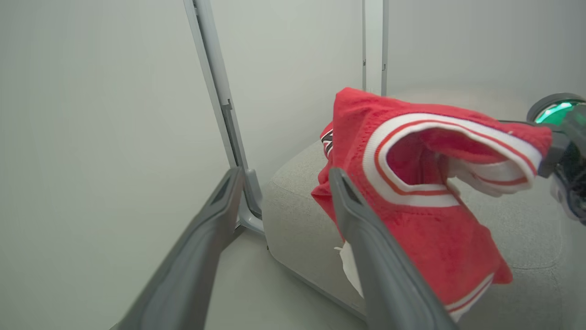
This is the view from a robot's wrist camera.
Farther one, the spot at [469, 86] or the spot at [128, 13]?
spot at [469, 86]
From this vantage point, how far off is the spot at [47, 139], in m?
0.398
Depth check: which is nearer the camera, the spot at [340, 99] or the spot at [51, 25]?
spot at [340, 99]
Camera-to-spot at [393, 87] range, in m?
1.326
